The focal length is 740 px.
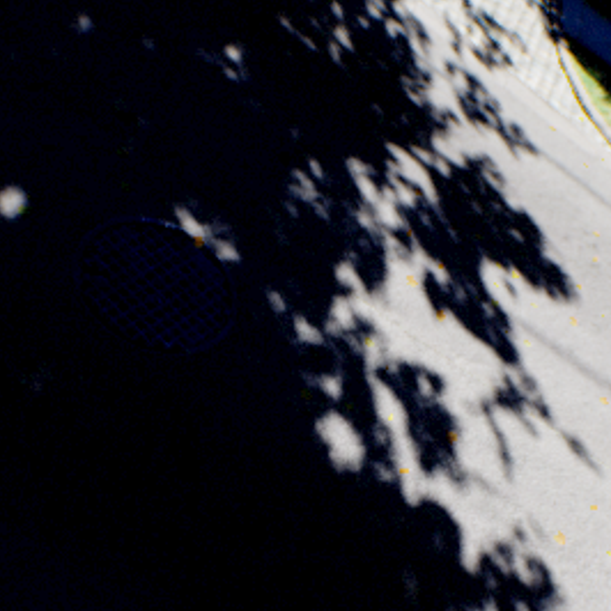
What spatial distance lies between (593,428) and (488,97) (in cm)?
417

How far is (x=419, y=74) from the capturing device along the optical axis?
337 inches

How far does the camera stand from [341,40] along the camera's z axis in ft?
27.0

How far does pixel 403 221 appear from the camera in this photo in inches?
277

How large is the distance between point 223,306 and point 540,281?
11.6 ft

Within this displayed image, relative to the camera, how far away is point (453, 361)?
628cm

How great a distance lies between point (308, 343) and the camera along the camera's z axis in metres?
5.69

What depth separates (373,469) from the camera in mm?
5265

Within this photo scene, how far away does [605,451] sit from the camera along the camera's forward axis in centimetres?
651

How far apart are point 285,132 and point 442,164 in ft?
5.79

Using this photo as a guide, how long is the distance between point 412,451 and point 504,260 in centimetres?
266

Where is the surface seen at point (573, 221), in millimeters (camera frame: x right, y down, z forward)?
(2938, -830, 8378)

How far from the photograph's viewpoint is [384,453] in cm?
540

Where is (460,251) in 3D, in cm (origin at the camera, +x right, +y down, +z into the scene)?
(147, -44, 718)

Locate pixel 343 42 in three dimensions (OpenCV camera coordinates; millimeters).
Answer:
(398, -2551, 8209)

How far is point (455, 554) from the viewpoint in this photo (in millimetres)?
5140
